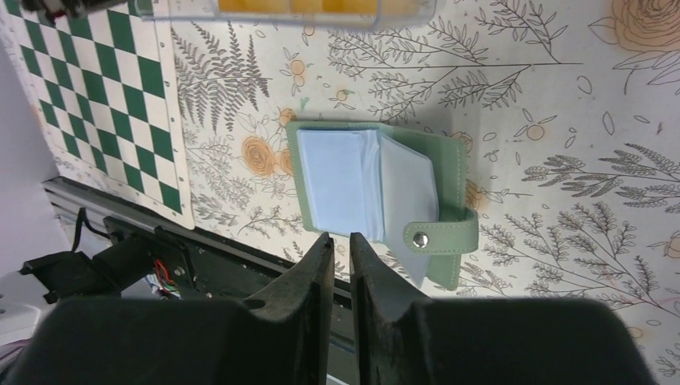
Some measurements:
What's the camera's distance to the surface at column 656, row 98 (centimetres)? 17
For this image, is the surface at column 508, row 124 less than 40 cm away from the camera? Yes
does the surface at column 84, row 283 exceed 20 cm in distance from the camera Yes
Estimate the distance from the camera to the surface at column 599, row 208. Measure in centimetres. 20
How far is the surface at column 240, row 281 away from the surface at column 262, row 143 (centimetres)? 20
If you measured from the camera, would the surface at column 262, row 143 or the surface at column 382, row 219 be closer? surface at column 382, row 219
How far off is the surface at column 240, row 281 from whoever took this picture (centimetres)? 44
